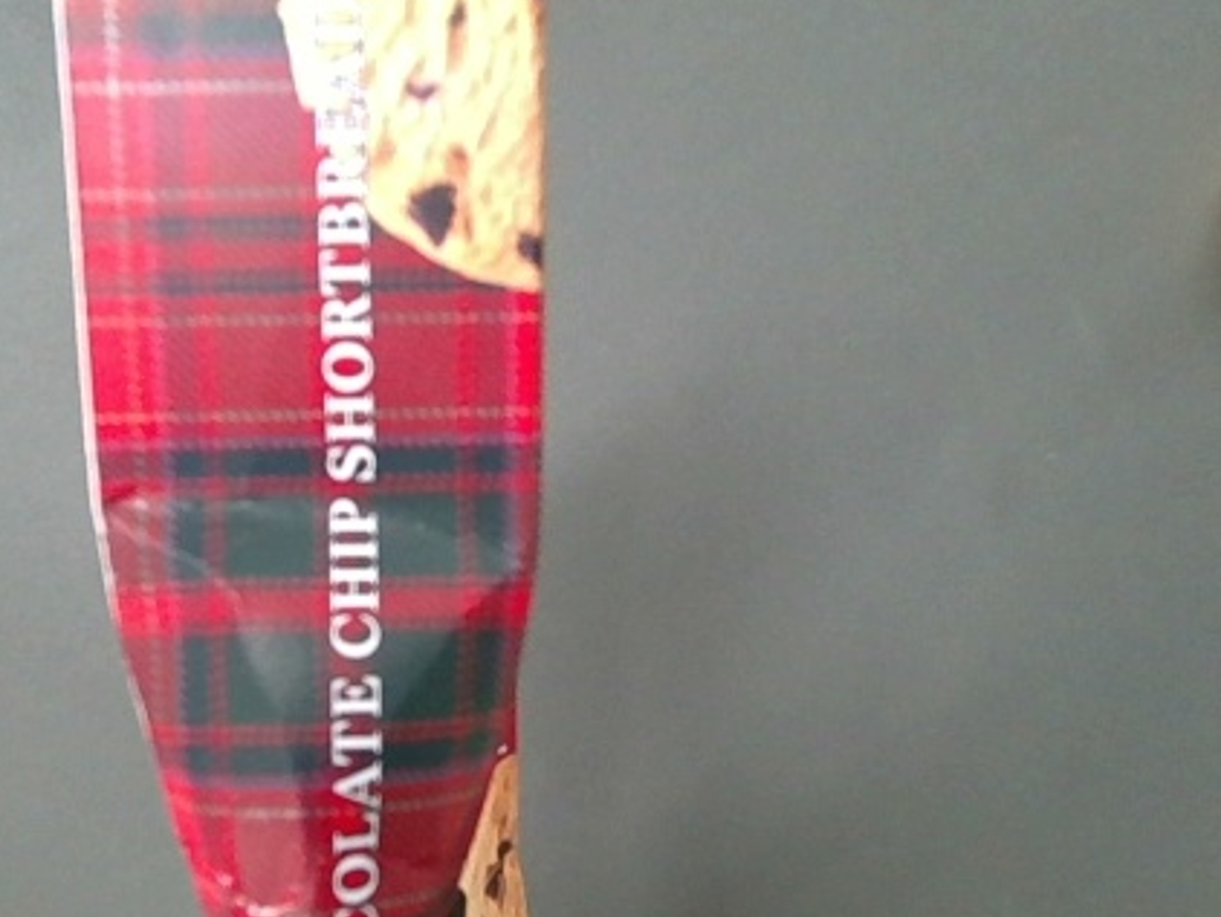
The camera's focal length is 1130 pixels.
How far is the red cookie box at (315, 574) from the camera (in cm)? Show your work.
Physical size ≈ 3.8 cm
Edge pixels: (105, 574), (533, 574)
Size in the image = 533 - 105 = 428 px
Distance = focal length * physical size / size in the image = 1130 * 3.8 / 428 = 10.0 cm
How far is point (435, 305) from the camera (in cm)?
9.8
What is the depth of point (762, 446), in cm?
37.7
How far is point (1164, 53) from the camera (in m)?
0.368
